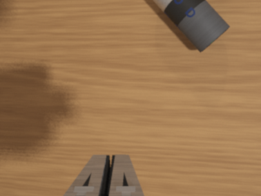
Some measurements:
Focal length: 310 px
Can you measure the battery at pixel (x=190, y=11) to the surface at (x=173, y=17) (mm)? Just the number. 13
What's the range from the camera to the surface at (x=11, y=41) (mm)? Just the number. 253
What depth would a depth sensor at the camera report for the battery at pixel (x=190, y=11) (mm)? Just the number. 197
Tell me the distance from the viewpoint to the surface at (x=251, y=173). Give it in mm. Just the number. 226
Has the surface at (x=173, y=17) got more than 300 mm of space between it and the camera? No
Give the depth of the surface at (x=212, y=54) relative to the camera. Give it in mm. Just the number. 222
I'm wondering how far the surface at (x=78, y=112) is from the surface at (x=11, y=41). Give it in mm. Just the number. 81
